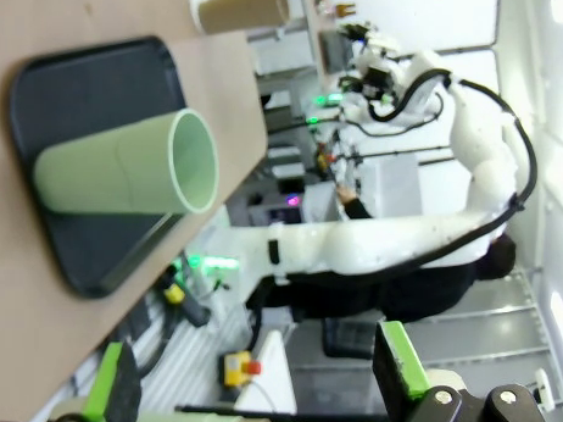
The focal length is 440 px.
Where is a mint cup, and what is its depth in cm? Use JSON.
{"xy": [150, 166], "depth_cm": 33.2}
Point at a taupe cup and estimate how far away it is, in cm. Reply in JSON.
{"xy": [258, 6], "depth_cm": 71.1}
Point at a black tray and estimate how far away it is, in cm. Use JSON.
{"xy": [68, 95], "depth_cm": 45.3}
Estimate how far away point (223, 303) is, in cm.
102.9
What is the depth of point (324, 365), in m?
3.39
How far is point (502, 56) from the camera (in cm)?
348.7
